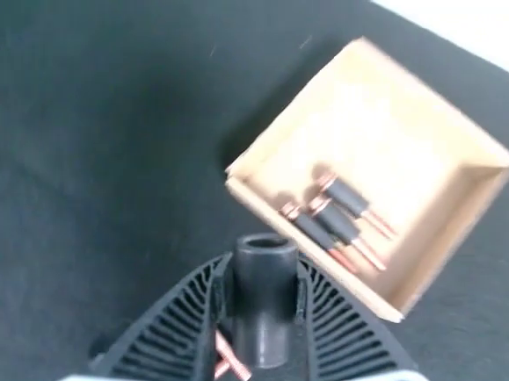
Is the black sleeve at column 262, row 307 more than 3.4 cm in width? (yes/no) no
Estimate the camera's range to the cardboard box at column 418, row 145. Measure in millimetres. 341 mm
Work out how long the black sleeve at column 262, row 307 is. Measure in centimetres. 4.2 cm
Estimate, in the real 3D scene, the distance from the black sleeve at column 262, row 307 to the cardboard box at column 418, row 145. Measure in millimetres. 268 mm
